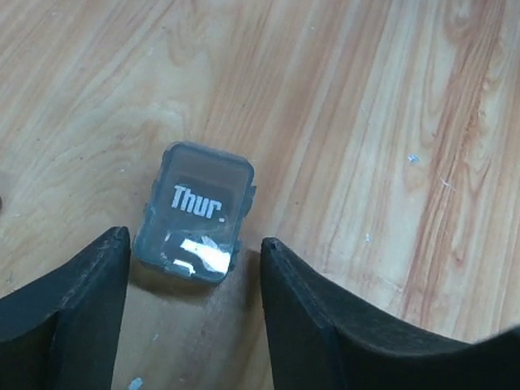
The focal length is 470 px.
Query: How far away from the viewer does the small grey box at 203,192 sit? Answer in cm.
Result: 13.7
